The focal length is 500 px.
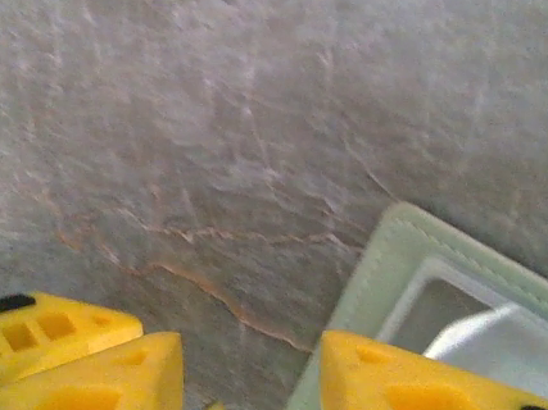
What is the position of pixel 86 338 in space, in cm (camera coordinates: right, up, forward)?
(-5.7, -4.1, 15.3)

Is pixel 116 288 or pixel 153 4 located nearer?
pixel 153 4

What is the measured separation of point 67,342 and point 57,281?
0.212ft

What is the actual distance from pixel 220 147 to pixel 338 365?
7.6 centimetres

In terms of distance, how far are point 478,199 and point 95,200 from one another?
0.415ft

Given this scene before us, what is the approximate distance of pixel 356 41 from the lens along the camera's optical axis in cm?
11.0

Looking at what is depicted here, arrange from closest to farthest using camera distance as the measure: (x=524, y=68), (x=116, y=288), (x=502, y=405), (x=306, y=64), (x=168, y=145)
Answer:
(x=502, y=405) → (x=524, y=68) → (x=306, y=64) → (x=168, y=145) → (x=116, y=288)

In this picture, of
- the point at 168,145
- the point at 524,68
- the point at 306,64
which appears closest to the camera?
the point at 524,68

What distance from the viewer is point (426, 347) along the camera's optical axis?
0.411ft

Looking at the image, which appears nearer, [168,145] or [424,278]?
[424,278]

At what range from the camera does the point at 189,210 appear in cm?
15.3

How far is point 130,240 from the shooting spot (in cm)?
17.3

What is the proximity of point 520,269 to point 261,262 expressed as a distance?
6.6 cm

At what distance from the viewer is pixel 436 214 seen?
0.11 metres

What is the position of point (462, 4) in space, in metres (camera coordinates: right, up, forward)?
(0.037, 0.039, 0.097)

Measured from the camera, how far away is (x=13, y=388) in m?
0.07

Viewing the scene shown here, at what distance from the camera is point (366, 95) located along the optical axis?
0.370 ft

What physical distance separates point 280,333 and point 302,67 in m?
0.08

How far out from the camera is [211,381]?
17.3 cm

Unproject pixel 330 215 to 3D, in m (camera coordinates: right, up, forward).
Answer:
(0.014, -0.003, 0.128)

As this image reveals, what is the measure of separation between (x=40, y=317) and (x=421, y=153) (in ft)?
0.40

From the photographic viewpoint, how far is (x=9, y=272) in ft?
0.74
